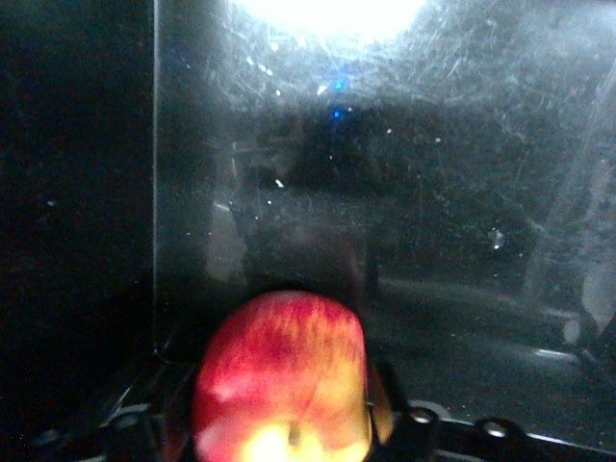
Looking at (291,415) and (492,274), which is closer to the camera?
(291,415)

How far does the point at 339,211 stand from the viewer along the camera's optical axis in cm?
15.9

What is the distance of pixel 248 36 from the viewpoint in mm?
134

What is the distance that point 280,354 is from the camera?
13.1 cm

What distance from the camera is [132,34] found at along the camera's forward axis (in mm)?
124

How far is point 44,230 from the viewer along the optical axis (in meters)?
0.10

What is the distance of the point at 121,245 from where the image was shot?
0.475 ft

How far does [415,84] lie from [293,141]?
50 mm

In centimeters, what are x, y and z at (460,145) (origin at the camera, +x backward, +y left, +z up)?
(-14.4, -5.8, 3.5)

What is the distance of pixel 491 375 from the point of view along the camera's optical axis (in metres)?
0.19

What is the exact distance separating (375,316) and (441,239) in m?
0.05

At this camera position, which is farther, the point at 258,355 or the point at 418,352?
the point at 418,352

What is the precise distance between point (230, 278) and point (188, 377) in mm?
51

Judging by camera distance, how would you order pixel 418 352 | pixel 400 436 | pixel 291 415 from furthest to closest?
pixel 418 352, pixel 291 415, pixel 400 436

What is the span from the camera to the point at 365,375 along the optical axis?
142 millimetres

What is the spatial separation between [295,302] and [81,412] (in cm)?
9.3

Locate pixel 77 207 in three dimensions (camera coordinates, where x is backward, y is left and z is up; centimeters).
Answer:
(-11.6, 7.3, 0.9)
